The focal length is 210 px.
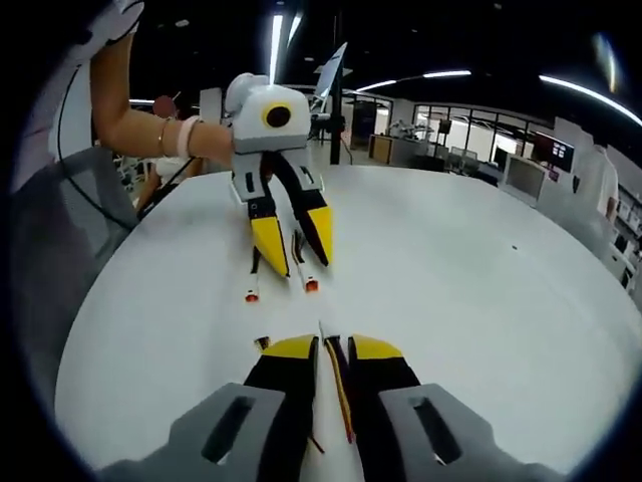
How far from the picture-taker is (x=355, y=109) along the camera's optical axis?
4.909m

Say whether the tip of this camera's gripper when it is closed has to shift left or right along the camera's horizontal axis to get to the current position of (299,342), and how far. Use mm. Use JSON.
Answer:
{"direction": "left", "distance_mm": 27}

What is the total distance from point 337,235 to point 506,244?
285 millimetres

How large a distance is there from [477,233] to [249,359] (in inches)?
13.79

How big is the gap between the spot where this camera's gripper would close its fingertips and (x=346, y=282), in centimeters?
5.6

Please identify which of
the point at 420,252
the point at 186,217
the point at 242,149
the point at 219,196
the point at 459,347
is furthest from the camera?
the point at 219,196

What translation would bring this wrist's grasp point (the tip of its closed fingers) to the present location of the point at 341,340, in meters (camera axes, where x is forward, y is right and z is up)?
(0.001, -0.003, -0.007)

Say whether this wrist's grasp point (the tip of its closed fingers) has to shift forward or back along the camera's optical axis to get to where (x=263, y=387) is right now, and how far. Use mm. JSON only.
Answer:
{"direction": "back", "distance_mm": 66}

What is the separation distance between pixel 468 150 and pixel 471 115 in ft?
3.754

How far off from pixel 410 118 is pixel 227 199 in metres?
6.860

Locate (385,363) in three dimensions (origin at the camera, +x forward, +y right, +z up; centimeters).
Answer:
(7.9, 2.5, -5.1)

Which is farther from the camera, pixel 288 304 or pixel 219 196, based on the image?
pixel 219 196

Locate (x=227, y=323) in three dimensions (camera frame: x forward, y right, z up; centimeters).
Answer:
(13.1, -7.2, -5.6)

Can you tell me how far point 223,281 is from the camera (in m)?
0.167

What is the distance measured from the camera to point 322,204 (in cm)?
18.6

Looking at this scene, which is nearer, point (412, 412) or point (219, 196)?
point (412, 412)

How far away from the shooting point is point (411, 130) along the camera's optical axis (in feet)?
14.868

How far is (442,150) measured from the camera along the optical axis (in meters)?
4.407

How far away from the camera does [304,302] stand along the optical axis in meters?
0.156

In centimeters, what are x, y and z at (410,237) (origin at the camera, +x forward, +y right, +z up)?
(25.5, 10.4, 1.0)

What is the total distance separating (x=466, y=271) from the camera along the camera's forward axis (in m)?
0.198

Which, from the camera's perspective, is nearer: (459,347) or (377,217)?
(459,347)

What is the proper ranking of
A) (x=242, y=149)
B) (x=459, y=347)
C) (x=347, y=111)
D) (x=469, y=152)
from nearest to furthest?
1. (x=459, y=347)
2. (x=242, y=149)
3. (x=469, y=152)
4. (x=347, y=111)

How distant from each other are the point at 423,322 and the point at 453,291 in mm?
56

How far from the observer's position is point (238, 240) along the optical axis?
0.225 m

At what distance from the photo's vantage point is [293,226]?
26.0 centimetres

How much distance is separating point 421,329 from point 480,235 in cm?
24.1
